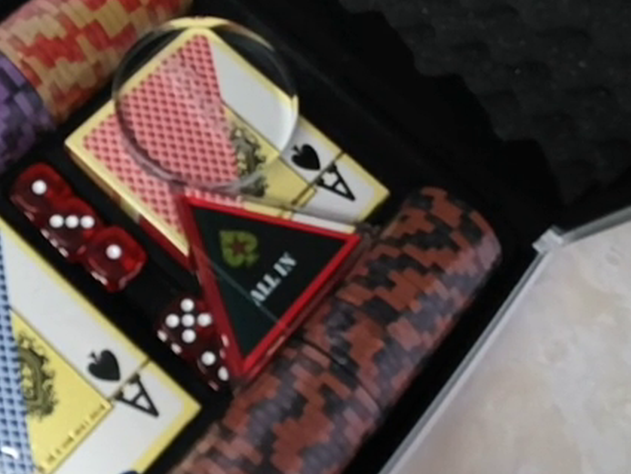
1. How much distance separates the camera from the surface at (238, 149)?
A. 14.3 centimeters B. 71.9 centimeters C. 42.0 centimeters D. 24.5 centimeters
D
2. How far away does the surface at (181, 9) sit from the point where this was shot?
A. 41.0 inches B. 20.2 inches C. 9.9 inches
C
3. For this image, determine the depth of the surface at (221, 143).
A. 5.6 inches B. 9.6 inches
B
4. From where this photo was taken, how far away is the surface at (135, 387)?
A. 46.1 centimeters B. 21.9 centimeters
B
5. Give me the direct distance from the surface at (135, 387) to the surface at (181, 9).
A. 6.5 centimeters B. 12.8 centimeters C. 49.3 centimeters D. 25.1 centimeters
B
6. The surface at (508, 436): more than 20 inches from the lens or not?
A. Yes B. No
B
